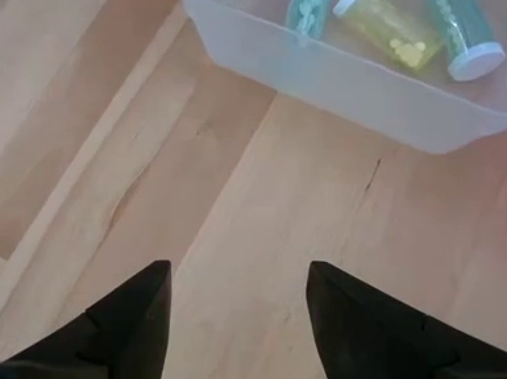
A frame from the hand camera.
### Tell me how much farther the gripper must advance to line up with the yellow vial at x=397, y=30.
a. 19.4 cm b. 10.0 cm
a

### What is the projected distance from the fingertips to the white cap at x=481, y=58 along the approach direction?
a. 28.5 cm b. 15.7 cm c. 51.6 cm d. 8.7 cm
b

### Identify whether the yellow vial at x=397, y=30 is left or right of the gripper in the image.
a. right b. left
a

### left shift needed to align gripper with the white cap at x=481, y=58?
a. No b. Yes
a

